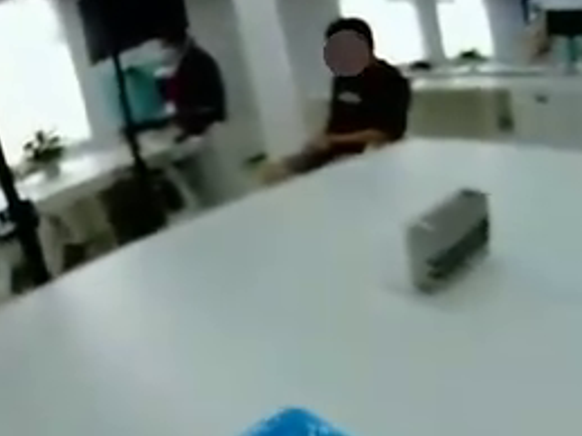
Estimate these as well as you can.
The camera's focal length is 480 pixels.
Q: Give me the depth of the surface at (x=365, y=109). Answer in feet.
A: 7.1 feet, roughly.
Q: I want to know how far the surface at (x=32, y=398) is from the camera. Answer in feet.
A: About 1.3 feet.
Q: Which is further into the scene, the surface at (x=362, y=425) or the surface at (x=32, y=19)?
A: The surface at (x=32, y=19) sits farther back.
